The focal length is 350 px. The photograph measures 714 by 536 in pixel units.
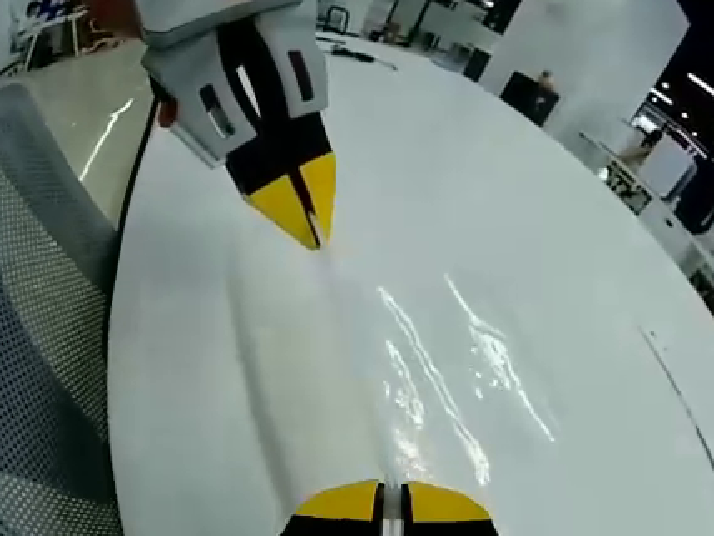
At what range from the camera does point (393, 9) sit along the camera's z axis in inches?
176.06

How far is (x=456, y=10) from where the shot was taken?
422.5 cm

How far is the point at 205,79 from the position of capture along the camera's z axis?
0.124m

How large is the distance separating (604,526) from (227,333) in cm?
31.8

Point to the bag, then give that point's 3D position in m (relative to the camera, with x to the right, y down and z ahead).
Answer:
(440, 372), at (0.059, 0.074, 0.235)

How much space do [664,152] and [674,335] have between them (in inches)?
81.33

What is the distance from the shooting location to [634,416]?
253 millimetres

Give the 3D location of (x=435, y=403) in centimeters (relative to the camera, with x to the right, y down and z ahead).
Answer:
(5.1, 9.0, 21.6)

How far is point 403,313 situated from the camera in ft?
0.872

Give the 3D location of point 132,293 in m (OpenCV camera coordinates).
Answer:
(-0.158, 0.014, 0.209)

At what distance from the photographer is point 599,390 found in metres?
0.266

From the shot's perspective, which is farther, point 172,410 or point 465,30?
point 465,30

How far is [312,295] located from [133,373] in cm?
13.7

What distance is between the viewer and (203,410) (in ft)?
0.564

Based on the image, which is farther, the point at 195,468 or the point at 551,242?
the point at 551,242

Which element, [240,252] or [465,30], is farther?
[465,30]

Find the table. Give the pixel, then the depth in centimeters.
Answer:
(639,335), 36.1 centimeters

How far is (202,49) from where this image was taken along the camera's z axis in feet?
0.376

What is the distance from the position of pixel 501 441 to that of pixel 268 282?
202 mm
